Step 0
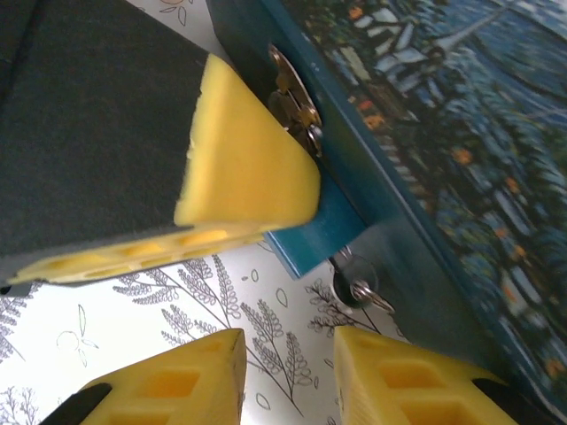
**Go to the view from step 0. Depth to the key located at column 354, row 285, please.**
12.7 centimetres.

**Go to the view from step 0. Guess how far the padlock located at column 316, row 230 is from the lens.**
8.7 centimetres.

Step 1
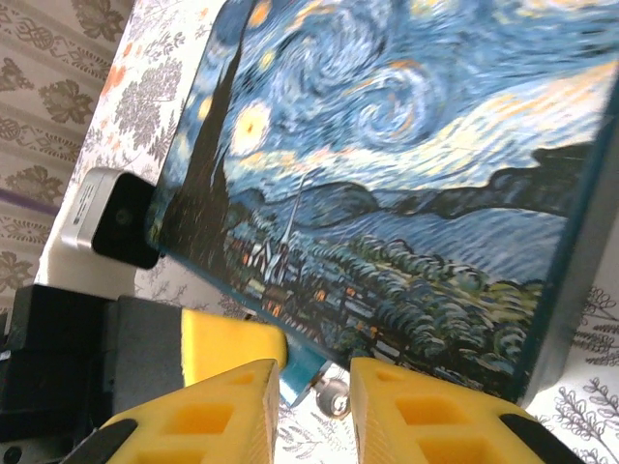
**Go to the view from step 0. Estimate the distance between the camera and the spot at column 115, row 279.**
13.2 centimetres.

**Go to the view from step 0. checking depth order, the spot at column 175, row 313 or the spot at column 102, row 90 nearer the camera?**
The spot at column 102, row 90.

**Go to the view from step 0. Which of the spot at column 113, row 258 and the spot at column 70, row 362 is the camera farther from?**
The spot at column 70, row 362.

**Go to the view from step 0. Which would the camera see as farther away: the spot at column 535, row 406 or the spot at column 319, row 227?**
The spot at column 319, row 227.

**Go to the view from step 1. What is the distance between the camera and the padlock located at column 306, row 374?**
13.5 centimetres.

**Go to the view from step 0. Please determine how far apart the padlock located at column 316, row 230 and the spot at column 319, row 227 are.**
0.1 centimetres.

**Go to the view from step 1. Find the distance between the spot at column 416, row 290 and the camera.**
8.8 centimetres.

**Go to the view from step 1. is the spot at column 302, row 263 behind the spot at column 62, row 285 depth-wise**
No.

